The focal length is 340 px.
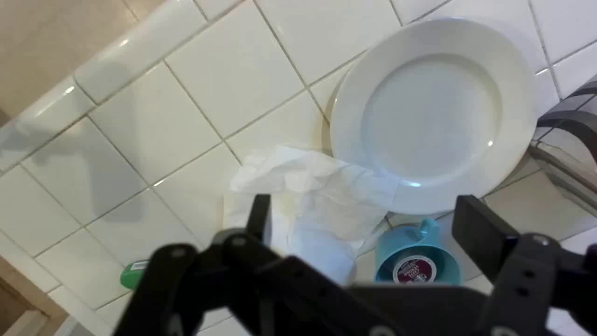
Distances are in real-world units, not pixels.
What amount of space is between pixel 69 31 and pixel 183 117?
3.311 ft

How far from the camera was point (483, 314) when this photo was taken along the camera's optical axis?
7.5 cm

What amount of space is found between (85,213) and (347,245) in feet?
1.090

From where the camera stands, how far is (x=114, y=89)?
0.365m

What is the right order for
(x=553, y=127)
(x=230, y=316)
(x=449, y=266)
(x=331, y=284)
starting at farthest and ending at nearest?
(x=230, y=316), (x=449, y=266), (x=553, y=127), (x=331, y=284)

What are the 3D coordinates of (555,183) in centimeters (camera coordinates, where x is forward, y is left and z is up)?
(38.4, -28.6, -1.6)

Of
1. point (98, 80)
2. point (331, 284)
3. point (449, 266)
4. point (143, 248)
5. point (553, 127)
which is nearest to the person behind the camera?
point (331, 284)

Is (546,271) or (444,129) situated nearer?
(546,271)

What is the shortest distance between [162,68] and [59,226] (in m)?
0.254

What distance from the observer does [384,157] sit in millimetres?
386

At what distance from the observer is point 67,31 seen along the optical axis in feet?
3.573

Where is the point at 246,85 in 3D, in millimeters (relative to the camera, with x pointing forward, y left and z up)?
(363, 57, 89)

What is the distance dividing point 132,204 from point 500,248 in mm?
409

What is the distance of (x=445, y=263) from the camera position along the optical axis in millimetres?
398

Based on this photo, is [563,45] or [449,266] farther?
[449,266]

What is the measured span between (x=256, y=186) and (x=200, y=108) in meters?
0.111

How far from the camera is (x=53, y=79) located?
1145 millimetres

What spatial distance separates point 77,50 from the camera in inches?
43.66

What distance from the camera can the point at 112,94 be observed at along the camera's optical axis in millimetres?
368

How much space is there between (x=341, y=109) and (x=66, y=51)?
1146 mm

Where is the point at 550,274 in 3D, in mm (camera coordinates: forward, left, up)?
(92, -67, -28)

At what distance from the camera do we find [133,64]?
13.96 inches
